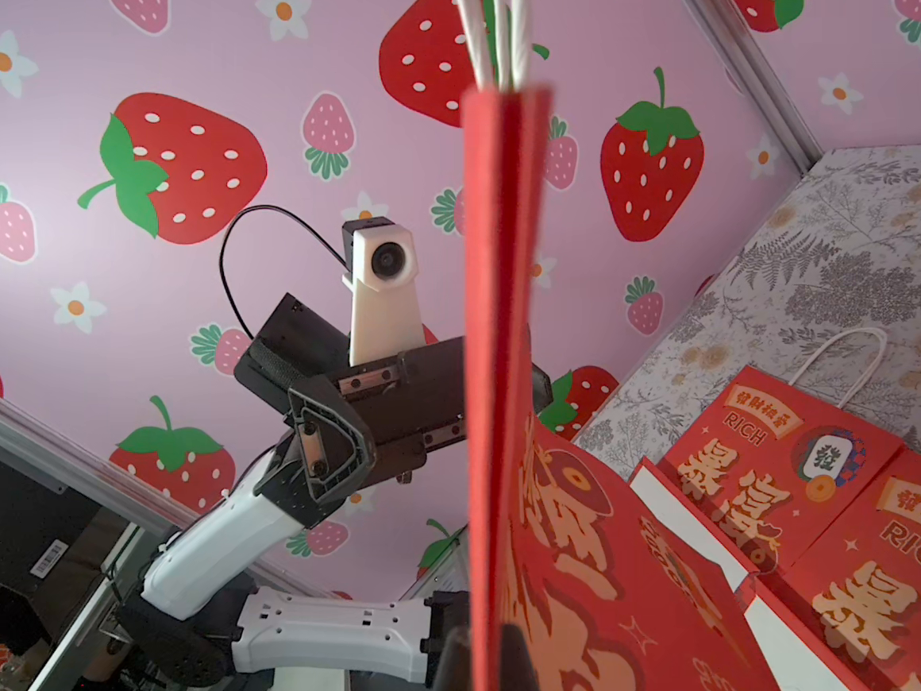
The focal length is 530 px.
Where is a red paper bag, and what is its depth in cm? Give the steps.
Position in the image: (773, 461)
Endpoints: (716, 523), (826, 404)
Size in pixels = sqrt((826 - 716)**2 + (523 - 404)**2) = 162 px
True size ~ 15.8 cm
Depth = focal length * true size / size in pixels = 530 * 15.8 / 162 = 51.7 cm
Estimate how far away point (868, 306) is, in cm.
58.2
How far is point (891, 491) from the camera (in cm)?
45.2
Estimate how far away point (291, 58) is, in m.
0.66
